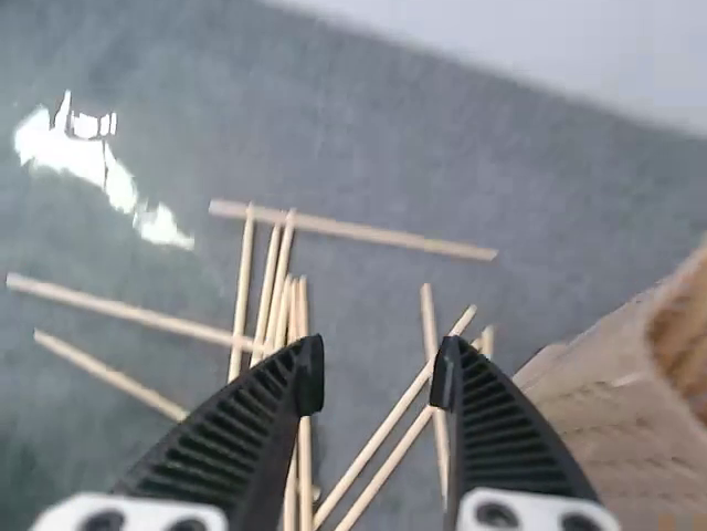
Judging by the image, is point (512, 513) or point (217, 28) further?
point (217, 28)

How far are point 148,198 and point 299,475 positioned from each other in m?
0.21

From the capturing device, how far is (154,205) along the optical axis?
0.34 m

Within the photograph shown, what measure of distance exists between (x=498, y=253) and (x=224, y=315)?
0.19 metres

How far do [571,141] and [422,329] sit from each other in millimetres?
198

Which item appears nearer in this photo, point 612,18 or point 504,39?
point 612,18

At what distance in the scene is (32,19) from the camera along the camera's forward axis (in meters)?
0.42

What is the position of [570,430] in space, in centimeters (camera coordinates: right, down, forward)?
(8.8, 7.0, 21.2)

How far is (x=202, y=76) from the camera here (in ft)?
1.30

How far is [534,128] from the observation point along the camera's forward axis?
39.1 centimetres

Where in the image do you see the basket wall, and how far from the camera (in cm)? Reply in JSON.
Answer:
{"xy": [619, 366], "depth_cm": 16.8}

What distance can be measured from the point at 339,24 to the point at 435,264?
9.37 inches

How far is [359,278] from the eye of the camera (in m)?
0.33

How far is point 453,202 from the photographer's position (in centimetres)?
35.7

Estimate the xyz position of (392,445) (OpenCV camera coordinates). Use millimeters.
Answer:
(16, 103, 286)

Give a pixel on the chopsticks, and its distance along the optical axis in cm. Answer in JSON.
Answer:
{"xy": [282, 288], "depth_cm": 32.3}

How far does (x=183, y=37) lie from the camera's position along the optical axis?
0.41 meters

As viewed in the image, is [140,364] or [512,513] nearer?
[512,513]

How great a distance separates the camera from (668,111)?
37.8cm
